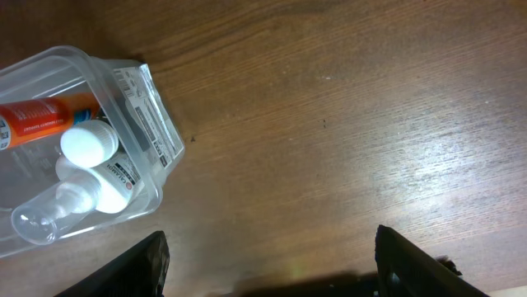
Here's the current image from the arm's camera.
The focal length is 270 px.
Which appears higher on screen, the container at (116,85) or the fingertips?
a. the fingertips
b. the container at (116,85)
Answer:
b.
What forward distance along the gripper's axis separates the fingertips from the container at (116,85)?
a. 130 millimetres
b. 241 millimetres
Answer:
a.
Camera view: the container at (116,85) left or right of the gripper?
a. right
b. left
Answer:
b.
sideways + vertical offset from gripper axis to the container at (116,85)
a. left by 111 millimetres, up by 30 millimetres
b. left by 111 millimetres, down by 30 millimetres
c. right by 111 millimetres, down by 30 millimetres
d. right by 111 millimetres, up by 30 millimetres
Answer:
a.
